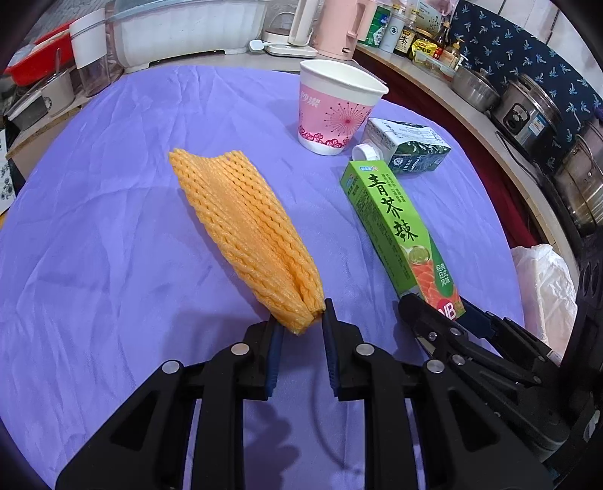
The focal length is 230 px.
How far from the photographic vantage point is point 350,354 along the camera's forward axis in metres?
0.077

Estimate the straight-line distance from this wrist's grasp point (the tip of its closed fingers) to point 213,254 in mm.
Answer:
65

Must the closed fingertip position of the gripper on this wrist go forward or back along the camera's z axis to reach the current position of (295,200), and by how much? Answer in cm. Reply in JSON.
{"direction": "forward", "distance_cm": 4.8}

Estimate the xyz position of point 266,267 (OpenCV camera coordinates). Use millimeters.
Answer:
(-17, 11, 108)

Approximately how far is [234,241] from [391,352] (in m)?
0.122

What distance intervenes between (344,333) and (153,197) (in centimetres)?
16.2

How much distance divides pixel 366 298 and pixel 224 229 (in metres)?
0.103

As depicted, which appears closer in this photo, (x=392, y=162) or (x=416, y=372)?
(x=416, y=372)

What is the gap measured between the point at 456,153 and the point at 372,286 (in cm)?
33.7

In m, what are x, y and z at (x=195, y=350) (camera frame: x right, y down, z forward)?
(-0.060, 0.059, 0.110)

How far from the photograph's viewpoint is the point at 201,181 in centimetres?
12.2

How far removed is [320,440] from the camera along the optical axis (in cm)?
9.9

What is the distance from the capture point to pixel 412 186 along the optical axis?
22.9 centimetres

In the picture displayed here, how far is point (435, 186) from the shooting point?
0.800ft

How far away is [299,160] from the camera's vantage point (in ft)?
0.668

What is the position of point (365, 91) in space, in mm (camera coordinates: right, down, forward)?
(51, -124, 153)

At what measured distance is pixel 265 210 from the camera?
0.445 ft

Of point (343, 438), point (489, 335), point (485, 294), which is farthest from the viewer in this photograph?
point (485, 294)

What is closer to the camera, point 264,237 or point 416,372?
point 416,372

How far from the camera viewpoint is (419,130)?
22.2cm

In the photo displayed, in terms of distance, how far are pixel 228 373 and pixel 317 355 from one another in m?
0.075

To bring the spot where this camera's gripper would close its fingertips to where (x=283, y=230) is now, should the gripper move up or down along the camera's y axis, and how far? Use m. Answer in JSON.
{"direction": "up", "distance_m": 0.043}

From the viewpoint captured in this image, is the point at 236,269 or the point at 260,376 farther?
the point at 236,269

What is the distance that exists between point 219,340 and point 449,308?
0.488ft

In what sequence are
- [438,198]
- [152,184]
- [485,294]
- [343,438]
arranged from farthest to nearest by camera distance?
[438,198]
[485,294]
[152,184]
[343,438]

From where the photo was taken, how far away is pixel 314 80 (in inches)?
6.01

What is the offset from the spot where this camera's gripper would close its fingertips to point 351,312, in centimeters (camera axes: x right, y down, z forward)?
(3.2, 0.9, 1.4)
